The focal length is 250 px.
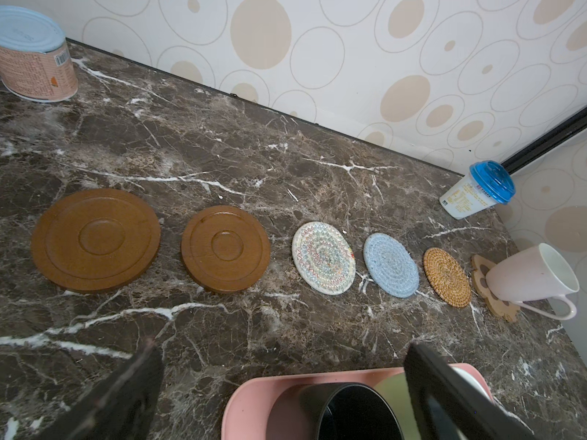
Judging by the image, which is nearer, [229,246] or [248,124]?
[229,246]

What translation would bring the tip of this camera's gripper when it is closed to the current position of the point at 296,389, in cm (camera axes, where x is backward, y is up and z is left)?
(-14.6, -10.5, -0.6)

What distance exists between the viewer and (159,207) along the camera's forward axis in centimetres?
29.9

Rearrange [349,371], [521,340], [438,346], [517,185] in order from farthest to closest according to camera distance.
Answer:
[517,185] → [521,340] → [438,346] → [349,371]

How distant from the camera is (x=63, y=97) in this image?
308mm

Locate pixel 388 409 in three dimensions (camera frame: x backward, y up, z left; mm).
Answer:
(-195, -138, -74)

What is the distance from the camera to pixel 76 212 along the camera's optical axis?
24.7 centimetres

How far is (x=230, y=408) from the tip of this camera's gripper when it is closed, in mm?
178

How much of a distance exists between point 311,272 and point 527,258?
394 mm

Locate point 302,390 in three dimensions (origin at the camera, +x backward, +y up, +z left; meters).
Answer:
(-0.230, -0.148, -0.008)

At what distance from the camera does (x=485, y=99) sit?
57.8cm

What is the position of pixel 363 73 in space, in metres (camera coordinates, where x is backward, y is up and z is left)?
(-0.501, 0.276, -0.139)

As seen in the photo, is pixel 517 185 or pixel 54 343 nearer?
pixel 54 343

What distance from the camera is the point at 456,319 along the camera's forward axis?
0.427 m

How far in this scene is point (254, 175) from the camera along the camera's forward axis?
0.390m

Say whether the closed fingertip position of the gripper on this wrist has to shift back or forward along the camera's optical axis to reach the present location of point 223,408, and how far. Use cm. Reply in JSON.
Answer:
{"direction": "forward", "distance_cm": 13.6}

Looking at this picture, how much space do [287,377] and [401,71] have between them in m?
0.550

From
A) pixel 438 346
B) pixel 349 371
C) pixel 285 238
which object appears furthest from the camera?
pixel 438 346

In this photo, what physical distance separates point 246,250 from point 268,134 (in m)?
0.232

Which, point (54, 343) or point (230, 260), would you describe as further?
point (230, 260)

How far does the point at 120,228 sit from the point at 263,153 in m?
0.242

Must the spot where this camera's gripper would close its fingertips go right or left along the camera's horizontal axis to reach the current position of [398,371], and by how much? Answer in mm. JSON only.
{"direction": "right", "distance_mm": 137}

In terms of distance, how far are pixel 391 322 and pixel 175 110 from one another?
0.450m

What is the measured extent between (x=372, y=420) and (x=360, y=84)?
528mm

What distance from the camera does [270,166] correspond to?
1.363 ft

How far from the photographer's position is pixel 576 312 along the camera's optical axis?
1.358 ft

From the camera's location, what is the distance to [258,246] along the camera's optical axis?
320 millimetres
